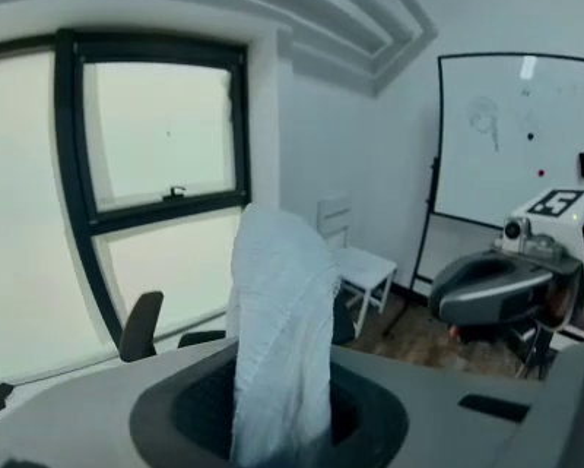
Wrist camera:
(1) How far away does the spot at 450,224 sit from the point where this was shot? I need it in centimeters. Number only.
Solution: 138.1
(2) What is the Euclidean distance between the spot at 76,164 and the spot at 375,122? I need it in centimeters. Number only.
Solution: 190.9
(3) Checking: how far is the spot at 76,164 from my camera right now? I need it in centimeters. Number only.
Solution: 60.4
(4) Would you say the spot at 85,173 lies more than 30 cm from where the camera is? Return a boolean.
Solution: True
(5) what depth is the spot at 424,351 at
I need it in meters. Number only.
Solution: 1.258
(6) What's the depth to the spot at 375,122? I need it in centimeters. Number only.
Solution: 159.8
